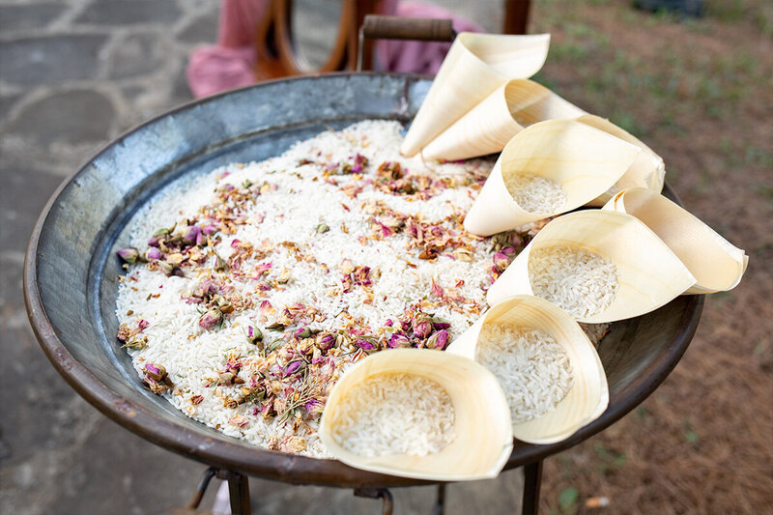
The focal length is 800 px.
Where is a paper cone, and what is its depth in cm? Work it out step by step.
Position in the image: (611, 243)
Opposite edges: (518, 254), (688, 270)
Apparent size = sqrt((688 - 518)^2 + (270 - 254)^2) = 171 px
True size: about 8.4 cm
Depth = focal length * true size / apparent size = 800 * 8.4 / 171 = 39.3 cm
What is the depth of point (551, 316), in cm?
37.1
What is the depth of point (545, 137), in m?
0.452
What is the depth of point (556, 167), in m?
0.460
